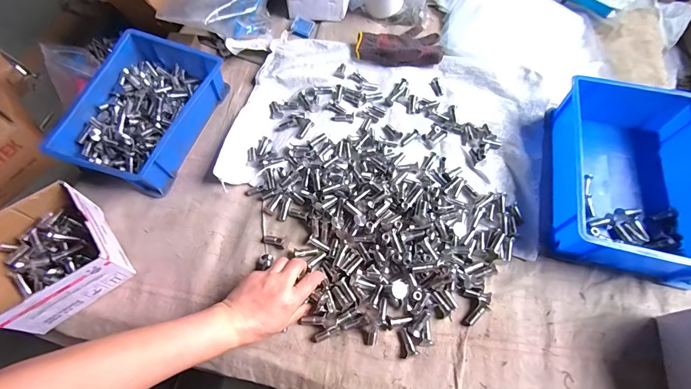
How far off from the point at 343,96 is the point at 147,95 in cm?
34.0

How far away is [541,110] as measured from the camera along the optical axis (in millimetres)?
608

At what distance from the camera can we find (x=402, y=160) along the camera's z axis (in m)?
0.555

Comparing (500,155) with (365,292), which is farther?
(500,155)

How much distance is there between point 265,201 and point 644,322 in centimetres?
56.7

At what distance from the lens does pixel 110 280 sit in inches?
17.36

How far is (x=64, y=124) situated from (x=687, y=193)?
0.972m

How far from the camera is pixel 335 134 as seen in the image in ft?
1.896

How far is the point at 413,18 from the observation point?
2.373ft

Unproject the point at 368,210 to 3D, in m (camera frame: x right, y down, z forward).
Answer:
(0.036, 0.024, 0.494)

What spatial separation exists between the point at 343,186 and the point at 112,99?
419 millimetres

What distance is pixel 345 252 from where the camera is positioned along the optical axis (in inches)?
18.70

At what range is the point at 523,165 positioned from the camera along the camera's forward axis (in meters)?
0.537

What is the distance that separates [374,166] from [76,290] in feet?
1.449

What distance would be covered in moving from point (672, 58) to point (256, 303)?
158.7 cm

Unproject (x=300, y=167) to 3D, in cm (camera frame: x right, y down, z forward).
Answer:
(-7.3, -4.4, 53.3)

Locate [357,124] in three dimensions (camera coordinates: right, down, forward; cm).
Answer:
(2.3, -12.8, 59.3)

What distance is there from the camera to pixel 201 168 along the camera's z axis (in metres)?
0.556

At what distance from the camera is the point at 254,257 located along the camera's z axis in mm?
483

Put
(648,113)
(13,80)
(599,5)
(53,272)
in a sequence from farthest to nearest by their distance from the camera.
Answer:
(13,80) > (599,5) > (648,113) > (53,272)

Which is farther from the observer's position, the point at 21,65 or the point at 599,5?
the point at 21,65

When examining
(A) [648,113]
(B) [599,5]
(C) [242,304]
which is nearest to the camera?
(C) [242,304]

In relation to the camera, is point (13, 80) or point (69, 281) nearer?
point (69, 281)
